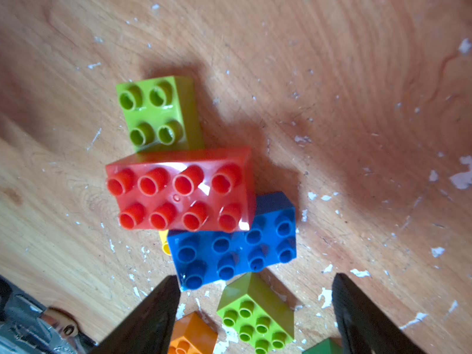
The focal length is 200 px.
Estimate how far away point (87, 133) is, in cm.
13.1
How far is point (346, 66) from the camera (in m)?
0.094
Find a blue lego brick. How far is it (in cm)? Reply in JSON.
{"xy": [212, 256], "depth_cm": 10.5}
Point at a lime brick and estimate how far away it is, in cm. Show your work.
Position in the image: (157, 102)
Edge pixels: (126, 121), (196, 110)
Size in pixels = sqrt((196 - 126)^2 + (121 - 110)^2) = 71 px
True size: about 3.5 cm
Depth = focal length * true size / size in pixels = 200 * 3.5 / 71 = 9.9 cm
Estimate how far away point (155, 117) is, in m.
0.098
